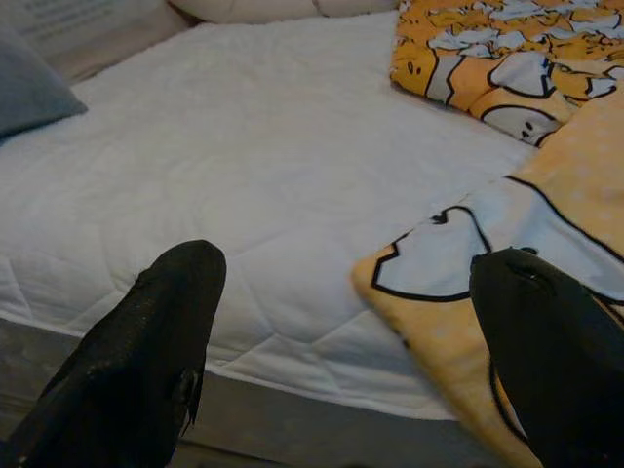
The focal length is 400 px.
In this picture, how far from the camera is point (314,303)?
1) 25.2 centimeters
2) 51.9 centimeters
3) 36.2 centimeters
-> 3
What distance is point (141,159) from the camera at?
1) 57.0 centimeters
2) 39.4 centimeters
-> 1
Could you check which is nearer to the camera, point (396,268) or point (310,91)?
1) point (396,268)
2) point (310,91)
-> 1
